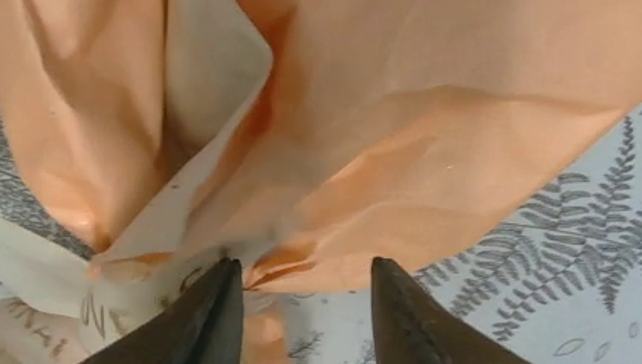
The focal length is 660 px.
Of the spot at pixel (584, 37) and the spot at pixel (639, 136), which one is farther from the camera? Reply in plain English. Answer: Of the two, the spot at pixel (639, 136) and the spot at pixel (584, 37), the farther is the spot at pixel (639, 136).
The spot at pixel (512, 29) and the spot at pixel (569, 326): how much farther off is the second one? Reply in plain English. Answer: How much farther the spot at pixel (569, 326) is than the spot at pixel (512, 29) from the camera: 11.4 cm.
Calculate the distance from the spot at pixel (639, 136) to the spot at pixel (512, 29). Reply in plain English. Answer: From the spot at pixel (639, 136) to the spot at pixel (512, 29) it is 12.3 cm.
